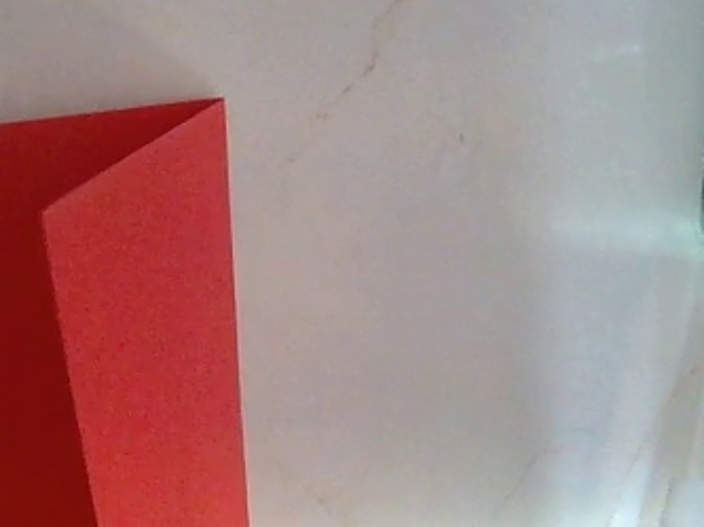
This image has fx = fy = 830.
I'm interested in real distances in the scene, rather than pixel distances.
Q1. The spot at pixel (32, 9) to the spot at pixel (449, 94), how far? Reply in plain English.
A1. Estimated: 11.5 centimetres.

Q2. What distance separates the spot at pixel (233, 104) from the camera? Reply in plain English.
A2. Its depth is about 14.8 centimetres.

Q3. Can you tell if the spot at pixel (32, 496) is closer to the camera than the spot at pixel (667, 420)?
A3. Yes

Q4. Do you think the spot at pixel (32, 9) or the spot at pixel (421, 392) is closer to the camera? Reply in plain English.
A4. Should be the spot at pixel (32, 9).

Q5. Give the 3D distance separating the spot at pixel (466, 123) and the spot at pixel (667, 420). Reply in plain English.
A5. 26.2 centimetres or so.

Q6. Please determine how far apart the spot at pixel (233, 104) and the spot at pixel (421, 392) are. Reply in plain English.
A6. The distance is about 10.2 centimetres.

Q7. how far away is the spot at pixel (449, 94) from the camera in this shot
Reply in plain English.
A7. I'd estimate 20.7 centimetres.

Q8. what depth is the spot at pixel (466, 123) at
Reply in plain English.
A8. Maybe 21.6 centimetres.

